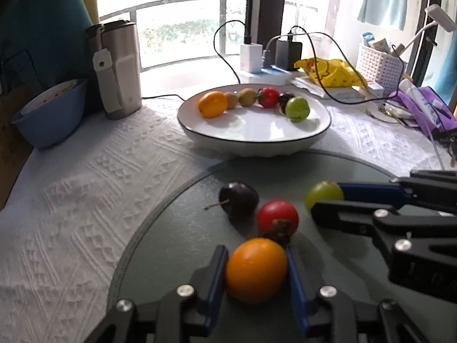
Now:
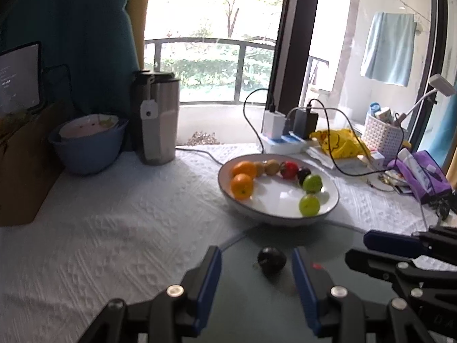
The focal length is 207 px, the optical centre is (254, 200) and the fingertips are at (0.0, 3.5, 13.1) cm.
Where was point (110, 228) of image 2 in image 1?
[65, 192]
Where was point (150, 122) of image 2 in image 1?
[104, 73]
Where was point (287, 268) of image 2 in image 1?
[259, 209]
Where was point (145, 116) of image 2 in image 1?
[98, 67]
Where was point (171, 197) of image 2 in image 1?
[130, 145]
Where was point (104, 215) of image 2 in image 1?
[61, 180]
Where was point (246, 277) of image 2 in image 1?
[209, 224]
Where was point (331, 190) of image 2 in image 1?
[322, 116]
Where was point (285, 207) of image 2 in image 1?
[263, 137]
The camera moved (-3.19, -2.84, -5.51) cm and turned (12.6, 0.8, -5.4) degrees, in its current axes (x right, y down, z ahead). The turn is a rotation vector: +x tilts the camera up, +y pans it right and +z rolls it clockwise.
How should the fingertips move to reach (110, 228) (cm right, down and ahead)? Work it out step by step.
Match in image 1: (65, 192)
Lens distortion: too large to triangulate
Depth ≈ 20.7 cm
Right of the camera ≈ -17.5 cm
Down from the camera ≈ 3.4 cm
From the fingertips = (right, down, depth) − fingertips = (-17.5, 3.4, 20.7) − (0.0, 3.5, 13.1) = (-17.5, -0.1, 7.6) cm
Between the fingers? no
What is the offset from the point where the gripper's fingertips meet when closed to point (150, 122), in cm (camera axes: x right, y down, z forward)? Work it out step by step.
Match in image 1: (104, 73)
Lens distortion: too large to triangulate
Depth ≈ 27.6 cm
Right of the camera ≈ -16.1 cm
Down from the camera ≈ -12.0 cm
From the fingertips = (right, down, depth) − fingertips = (-16.1, -12.0, 27.6) − (0.0, 3.5, 13.1) = (-16.1, -15.5, 14.5) cm
Between the fingers? no
